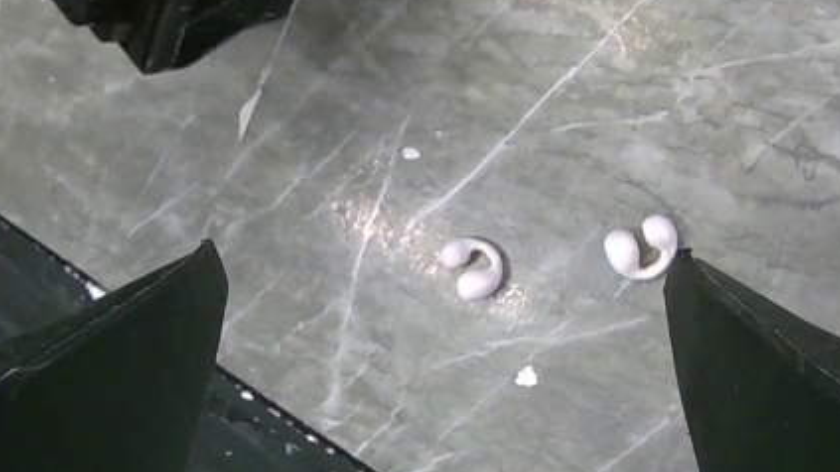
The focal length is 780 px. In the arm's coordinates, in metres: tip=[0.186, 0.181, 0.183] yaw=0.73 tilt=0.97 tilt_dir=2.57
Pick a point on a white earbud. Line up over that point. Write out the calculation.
White earbud: at (479, 282)
Going straight down, the gripper lands at: (613, 240)
Offset right in the picture ≈ -0.055 m
Offset up in the picture ≈ -0.018 m
Picture right, in the arm's axes = (cos(yaw), sin(yaw)) = (cos(0.73), sin(0.73)) = (0.745, 0.667)
Picture up, in the arm's axes = (-sin(yaw), cos(yaw)) = (-0.667, 0.745)
Move = offset right * picture right + offset up * picture up = -0.055 * (0.745, 0.667) + (-0.018) * (-0.667, 0.745) = (-0.029, -0.050) m
Goal = tip + move = (0.186, 0.181) + (-0.029, -0.050) = (0.157, 0.131) m
Distance to move = sqrt((-0.029)^2 + (-0.050)^2) = 0.058 m
Lined up already (within 0.02 m)? 0.058 >= 0.02, so no
